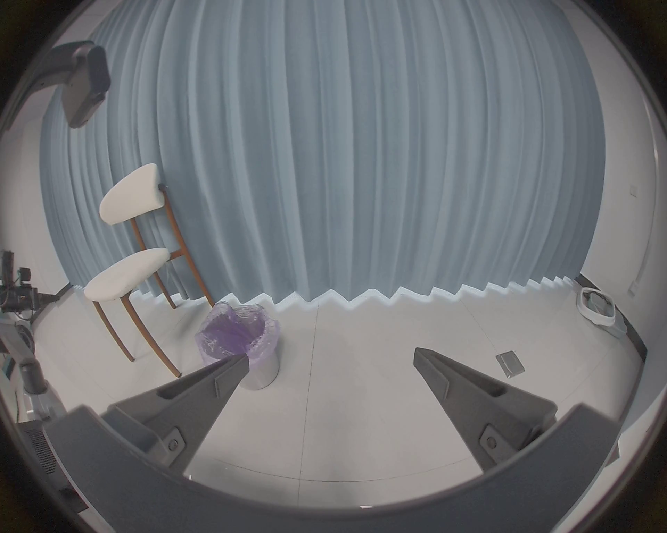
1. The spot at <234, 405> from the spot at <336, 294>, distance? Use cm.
70.7 centimeters
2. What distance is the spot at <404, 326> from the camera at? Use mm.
759 millimeters
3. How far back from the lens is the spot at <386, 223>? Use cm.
74.1 centimeters
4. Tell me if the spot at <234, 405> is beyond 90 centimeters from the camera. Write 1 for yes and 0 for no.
0
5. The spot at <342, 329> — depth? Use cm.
77.4 centimeters
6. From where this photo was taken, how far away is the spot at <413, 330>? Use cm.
73.0 centimeters
